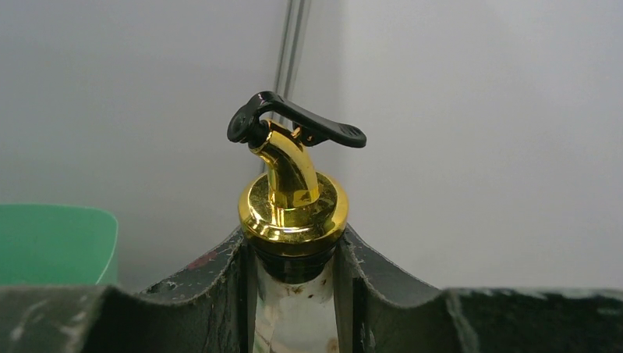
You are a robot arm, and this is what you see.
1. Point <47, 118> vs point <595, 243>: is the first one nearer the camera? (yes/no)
no
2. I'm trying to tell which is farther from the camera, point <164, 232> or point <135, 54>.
point <164, 232>
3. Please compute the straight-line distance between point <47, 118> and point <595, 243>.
0.703m
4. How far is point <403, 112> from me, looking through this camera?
0.460m
